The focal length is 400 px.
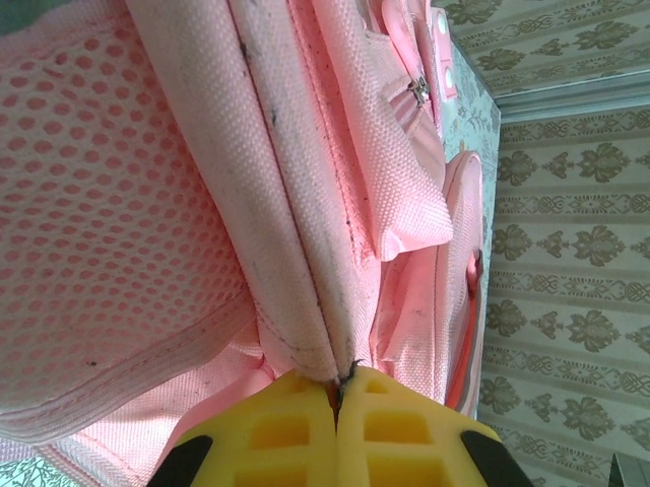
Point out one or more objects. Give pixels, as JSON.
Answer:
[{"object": "pink mesh panel", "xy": [102, 202]}]

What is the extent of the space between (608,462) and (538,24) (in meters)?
0.66

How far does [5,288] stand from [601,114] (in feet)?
2.72

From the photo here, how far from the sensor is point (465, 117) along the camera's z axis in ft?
1.88

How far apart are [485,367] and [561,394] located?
12.5 centimetres

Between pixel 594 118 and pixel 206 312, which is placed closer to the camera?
pixel 206 312

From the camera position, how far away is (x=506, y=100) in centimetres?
73.4

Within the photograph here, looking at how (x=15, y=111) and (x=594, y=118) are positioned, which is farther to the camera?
(x=594, y=118)

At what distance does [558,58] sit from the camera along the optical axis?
1.970 ft

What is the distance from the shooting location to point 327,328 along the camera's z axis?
77 millimetres

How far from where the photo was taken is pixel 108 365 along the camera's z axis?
86 mm

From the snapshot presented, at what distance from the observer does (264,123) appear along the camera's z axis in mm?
66

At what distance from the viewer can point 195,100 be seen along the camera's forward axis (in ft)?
0.20

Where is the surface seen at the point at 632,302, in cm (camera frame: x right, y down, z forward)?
(47.7, 9.2, 61.4)

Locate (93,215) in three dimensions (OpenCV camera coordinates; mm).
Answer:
(-45, -6, 76)

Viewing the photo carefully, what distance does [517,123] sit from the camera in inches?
29.67

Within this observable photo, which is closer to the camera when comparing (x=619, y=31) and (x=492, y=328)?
(x=619, y=31)

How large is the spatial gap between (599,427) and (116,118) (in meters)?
0.79
